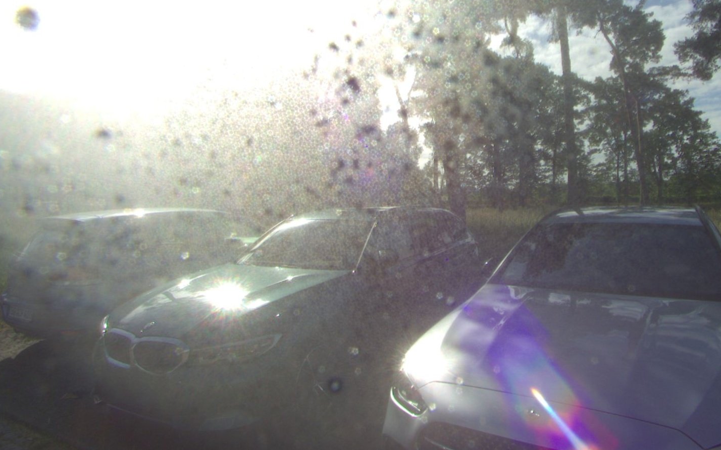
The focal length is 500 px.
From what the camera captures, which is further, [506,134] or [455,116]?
[506,134]

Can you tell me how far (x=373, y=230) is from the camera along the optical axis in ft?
15.0

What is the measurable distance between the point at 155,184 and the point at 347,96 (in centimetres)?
5835

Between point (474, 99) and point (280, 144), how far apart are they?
16964 millimetres

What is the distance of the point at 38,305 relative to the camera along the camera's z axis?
509 centimetres

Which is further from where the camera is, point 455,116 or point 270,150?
point 270,150

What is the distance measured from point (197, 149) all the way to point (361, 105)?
14707 mm

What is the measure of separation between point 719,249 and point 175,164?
32353mm

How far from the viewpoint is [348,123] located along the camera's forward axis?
2323 centimetres

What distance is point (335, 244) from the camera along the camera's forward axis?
576 centimetres

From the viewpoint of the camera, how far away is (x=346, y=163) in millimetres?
25634

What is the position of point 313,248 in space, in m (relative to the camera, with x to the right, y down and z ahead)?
(-0.53, 0.26, 5.85)

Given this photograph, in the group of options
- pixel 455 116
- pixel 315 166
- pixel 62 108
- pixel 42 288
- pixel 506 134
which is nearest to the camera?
pixel 42 288

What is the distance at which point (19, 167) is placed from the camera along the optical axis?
68.0m

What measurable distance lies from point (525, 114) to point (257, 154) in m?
17.4

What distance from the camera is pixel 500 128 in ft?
171

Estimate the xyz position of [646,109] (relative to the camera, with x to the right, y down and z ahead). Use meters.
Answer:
(28.78, -11.17, 47.03)

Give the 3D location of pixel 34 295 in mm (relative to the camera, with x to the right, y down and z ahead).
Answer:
(-3195, 664, 5264)

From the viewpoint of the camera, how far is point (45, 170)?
64051 millimetres

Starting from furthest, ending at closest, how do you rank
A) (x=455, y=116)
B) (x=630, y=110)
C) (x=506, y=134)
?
1. (x=506, y=134)
2. (x=630, y=110)
3. (x=455, y=116)

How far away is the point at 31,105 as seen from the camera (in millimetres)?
21169

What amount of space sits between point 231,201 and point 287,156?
42.0 meters
